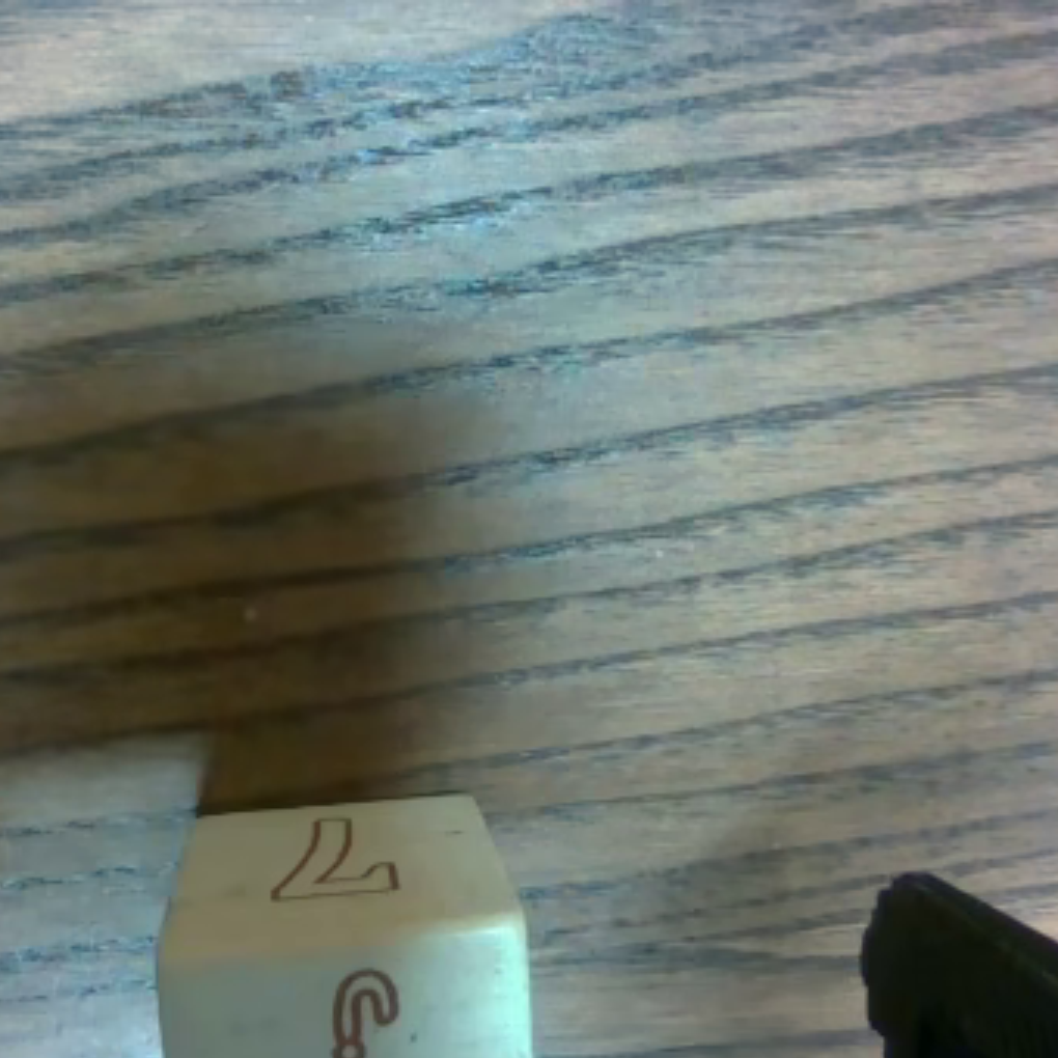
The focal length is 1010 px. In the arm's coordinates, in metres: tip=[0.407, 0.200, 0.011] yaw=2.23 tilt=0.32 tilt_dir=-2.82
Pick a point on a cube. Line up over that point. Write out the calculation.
Cube: pixel (343, 938)
Spot straight below the gripper: (383, 925)
Offset right in the image ≈ -0.004 m
Offset up in the image ≈ 0.006 m
Image right, in the arm's axes = (cos(yaw), sin(yaw)) = (cos(2.23), sin(2.23)) = (-0.612, 0.790)
Image up, in the arm's axes = (-sin(yaw), cos(yaw)) = (-0.790, -0.612)
Move = offset right × image right + offset up × image up = -0.004 × (-0.612, 0.790) + 0.006 × (-0.790, -0.612) = (-0.002, -0.007) m
Goal = tip + move = (0.407, 0.200) + (-0.002, -0.007) = (0.405, 0.193) m
Distance to move = √((-0.002)² + (-0.007)²) = 0.007 m
Lined up already (within 0.02 m)? 0.007 < 0.02, so yes
